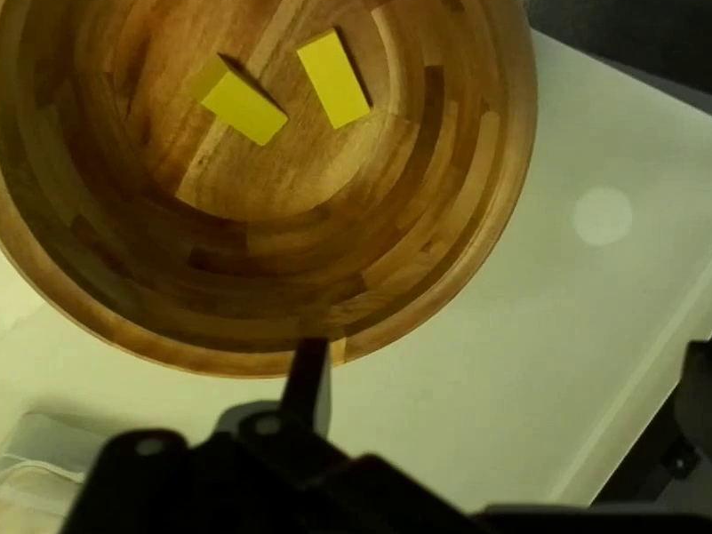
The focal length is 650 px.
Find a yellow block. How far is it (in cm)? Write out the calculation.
Position in the image: (228, 95)
Edge pixels: (201, 72), (274, 135)
Span in the image = sqrt((274 - 201)**2 + (135 - 72)**2) = 96 px
Real span ~ 6.3 cm
Depth = focal length * real span / span in the image = 650 * 6.3 / 96 = 42.7 cm
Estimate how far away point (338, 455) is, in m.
0.105
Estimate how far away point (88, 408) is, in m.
0.563
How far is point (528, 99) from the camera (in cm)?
36.5
